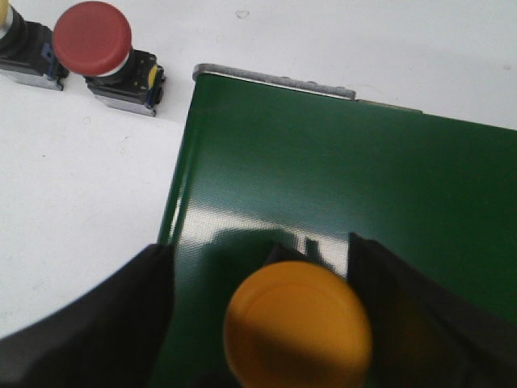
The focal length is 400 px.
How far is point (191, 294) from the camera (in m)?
0.180
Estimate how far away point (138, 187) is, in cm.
25.6
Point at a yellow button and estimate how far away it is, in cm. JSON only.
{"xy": [296, 326], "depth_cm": 10.2}
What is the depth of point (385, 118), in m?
0.190
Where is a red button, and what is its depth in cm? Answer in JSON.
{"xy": [92, 32], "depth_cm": 19.3}
